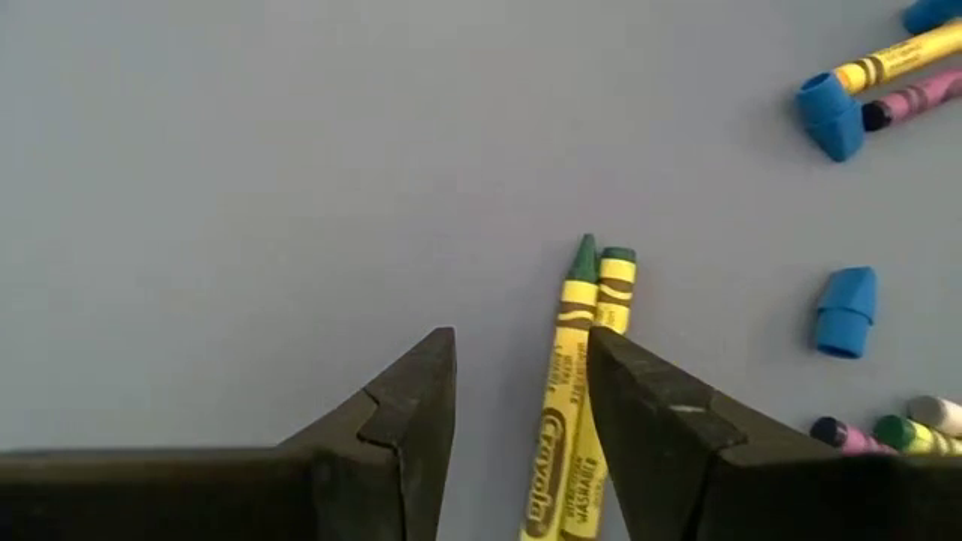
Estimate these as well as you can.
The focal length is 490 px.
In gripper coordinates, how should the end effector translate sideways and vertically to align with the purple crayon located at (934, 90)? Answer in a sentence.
The in-plane displacement from the gripper axis to the purple crayon located at (934, 90) amounts to 4.6 inches to the right and 2.1 inches up.

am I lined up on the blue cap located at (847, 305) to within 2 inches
nope

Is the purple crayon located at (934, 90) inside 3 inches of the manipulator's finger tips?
nope

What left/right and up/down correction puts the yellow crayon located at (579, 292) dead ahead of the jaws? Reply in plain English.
0.6 inches to the right and 0.3 inches up, then it's aligned.

